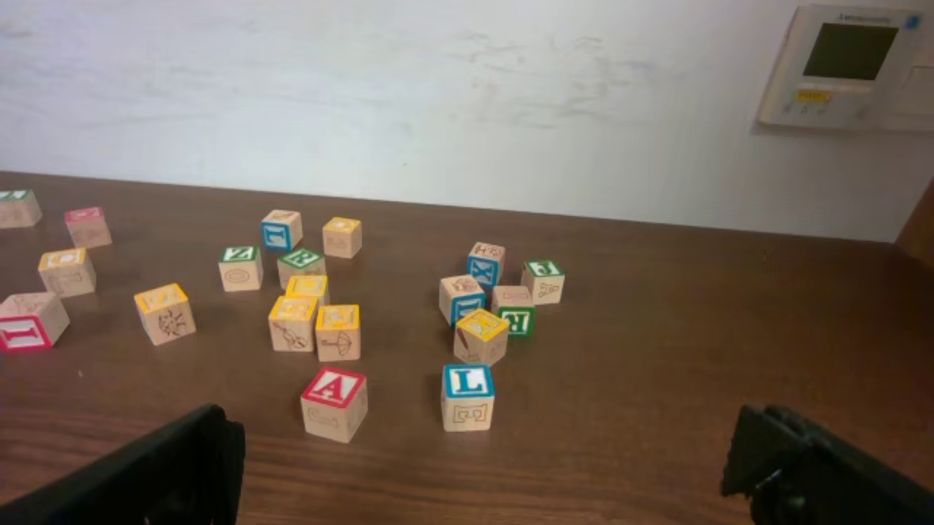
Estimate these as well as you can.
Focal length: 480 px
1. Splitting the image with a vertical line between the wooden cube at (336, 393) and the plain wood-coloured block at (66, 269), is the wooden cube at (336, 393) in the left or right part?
right
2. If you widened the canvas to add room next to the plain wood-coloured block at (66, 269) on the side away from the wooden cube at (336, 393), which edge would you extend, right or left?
left
